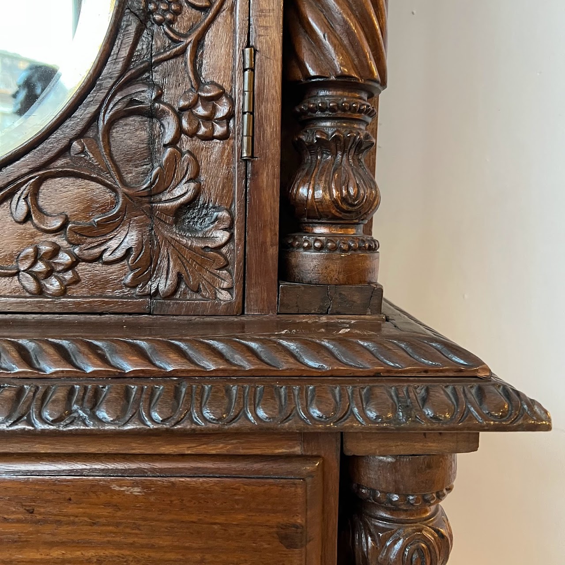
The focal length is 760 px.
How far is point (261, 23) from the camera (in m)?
0.516
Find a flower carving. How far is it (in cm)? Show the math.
Location: (206, 112)
Edges: (203, 84), (209, 139)
Size in the image = sqrt((209 - 203)^2 + (139 - 84)^2) = 55 px
Real size ≈ 3.9 cm
Distance = focal length * real size / size in the image = 760 * 3.9 / 55 = 53.9 cm
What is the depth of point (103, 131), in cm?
52.6
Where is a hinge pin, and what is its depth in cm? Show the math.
Location: (248, 103)
Edges: (247, 157), (249, 47)
Size in the image = sqrt((249 - 247)^2 + (157 - 47)^2) = 110 px
Real size ≈ 7.6 cm
Distance = focal length * real size / size in the image = 760 * 7.6 / 110 = 52.5 cm
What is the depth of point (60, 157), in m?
0.531
